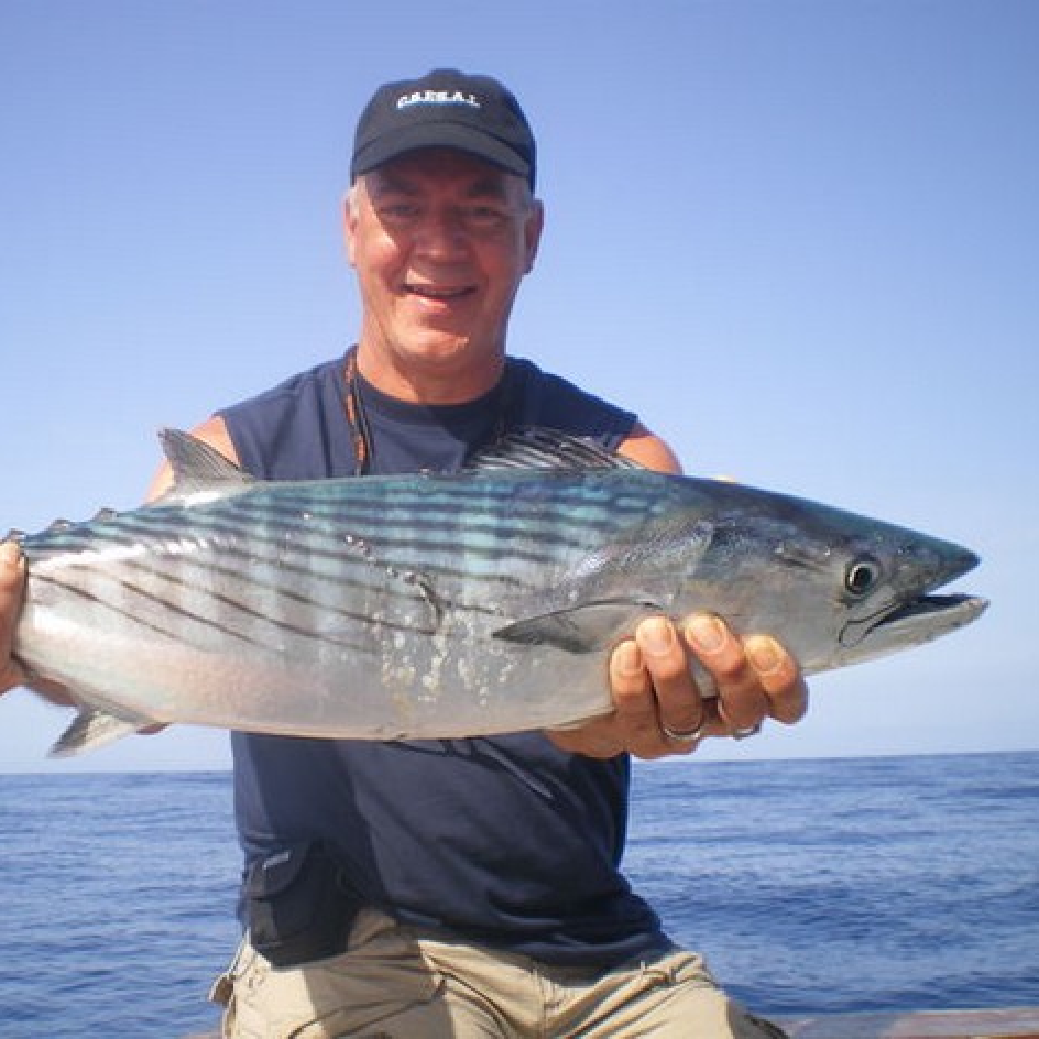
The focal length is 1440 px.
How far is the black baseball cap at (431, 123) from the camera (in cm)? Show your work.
Edge pixels: (353, 136), (536, 143)
True size ≈ 15.8 cm
Apparent size = sqrt((536 - 353)^2 + (143 - 136)^2) = 183 px
Depth = focal length * true size / apparent size = 1440 * 15.8 / 183 = 124.3 cm
